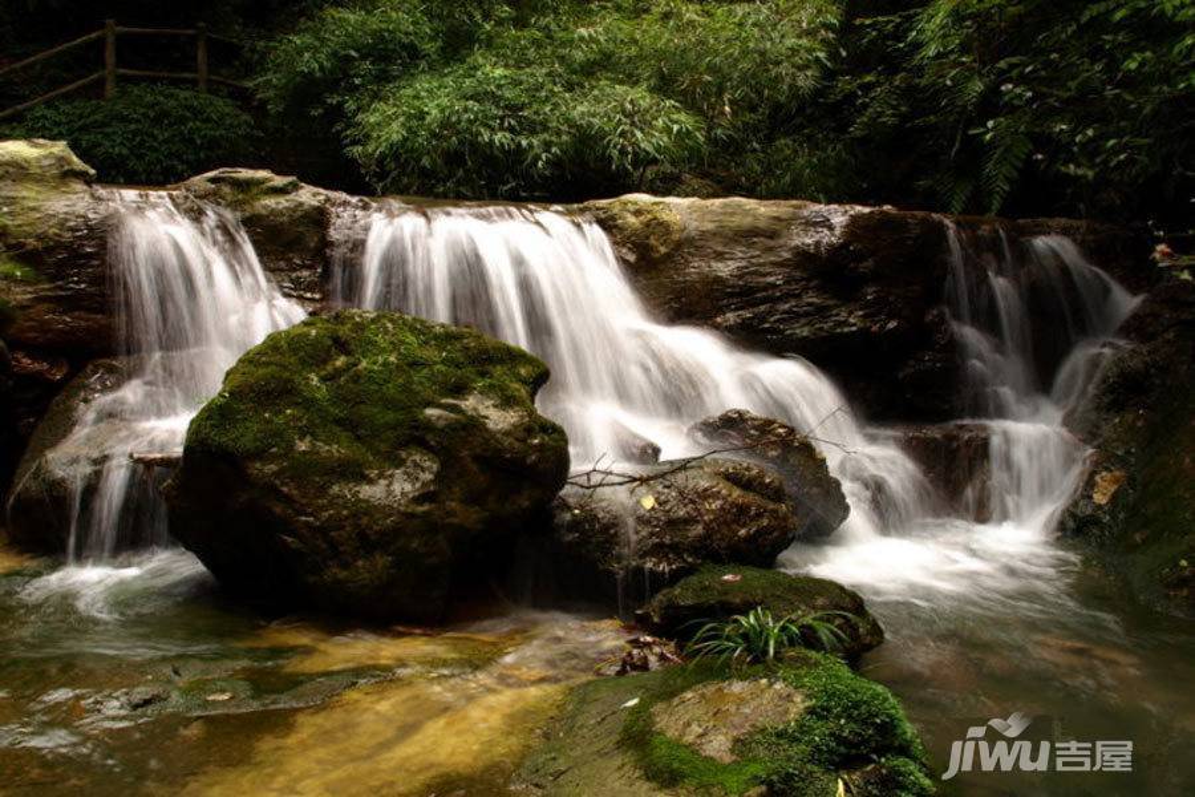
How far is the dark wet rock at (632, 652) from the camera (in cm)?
357.8
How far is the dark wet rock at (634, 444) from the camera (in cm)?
585.9
